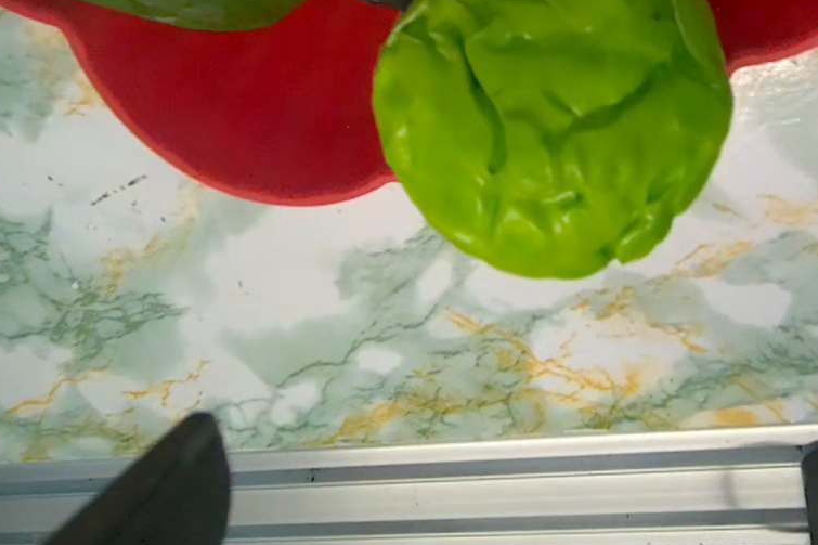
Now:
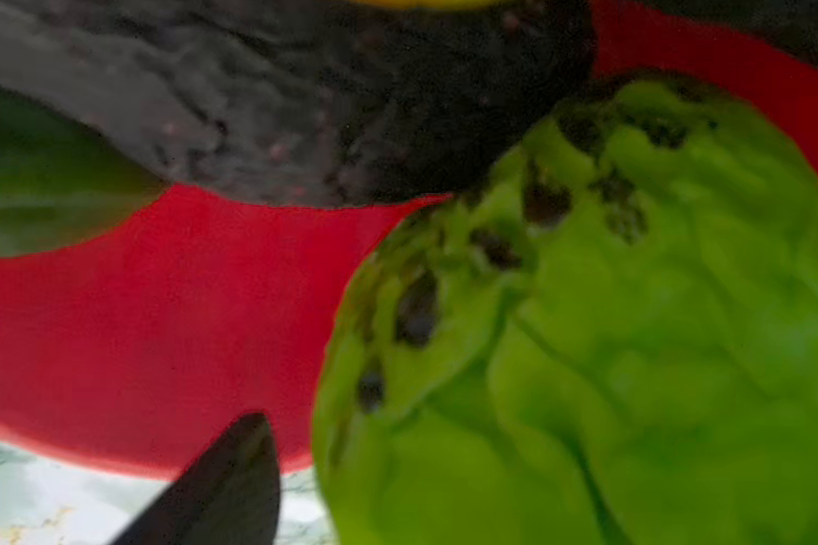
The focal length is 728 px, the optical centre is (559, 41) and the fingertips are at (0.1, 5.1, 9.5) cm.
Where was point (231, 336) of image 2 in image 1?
[332, 116]
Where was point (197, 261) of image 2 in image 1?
[320, 52]
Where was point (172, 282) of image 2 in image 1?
[303, 70]
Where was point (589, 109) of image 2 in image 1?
out of view
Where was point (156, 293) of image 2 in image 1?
[293, 80]
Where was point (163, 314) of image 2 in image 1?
[295, 98]
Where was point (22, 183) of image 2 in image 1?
out of view
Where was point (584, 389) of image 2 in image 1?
[468, 18]
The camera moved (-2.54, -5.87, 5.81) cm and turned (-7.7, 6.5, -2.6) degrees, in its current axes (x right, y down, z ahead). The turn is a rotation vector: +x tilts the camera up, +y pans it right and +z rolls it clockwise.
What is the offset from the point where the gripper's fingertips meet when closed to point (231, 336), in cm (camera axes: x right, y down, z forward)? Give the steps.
Same point in image 1: (332, 116)
Lens distortion: small
With the camera's turn undone = (332, 116) rotated by (7.7, -6.5, 2.6) degrees = (238, 6)
Shift in y = 6 - 336 = -330 px
Pixels from centre = 6 - 41 = -35 px
Depth = (focal length × move down - pixels from centre × move ahead) / shift = (728 × (-5.87) - (-35) × 5.81) / (-330) = (-4273.36 - (-203.35)) / (-330) = -4070.01 / (-330) = 12.3 cm
Right of the camera ≈ -5.6 cm
Down from the camera ≈ 4.7 cm
Offset = (right, down, depth) - fingertips = (-5.6, 4.7, 12.3) - (0.1, 5.1, 9.5) = (-5.7, -0.4, 2.8) cm
Would the fingertips close on that exact spot? no
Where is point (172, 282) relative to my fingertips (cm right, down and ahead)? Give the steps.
Same point in image 1: (303, 70)
Lens distortion: small
With the camera's turn undone = (303, 70) rotated by (7.7, -6.5, 2.6) degrees = (205, -43)
Shift in y = -43 - 282 = -325 px
Pixels from centre = -43 - 41 = -84 px
Depth = (focal length × move down - pixels from centre × move ahead) / shift = (728 × (-5.87) - (-84) × 5.81) / (-325) = (-4273.36 - (-488.04)) / (-325) = -3785.32 / (-325) = 11.6 cm
Right of the camera ≈ -6.2 cm
Down from the camera ≈ 3.6 cm
Offset = (right, down, depth) - fingertips = (-6.2, 3.6, 11.6) - (0.1, 5.1, 9.5) = (-6.3, -1.5, 2.1) cm
Would the fingertips close on that exact spot? no
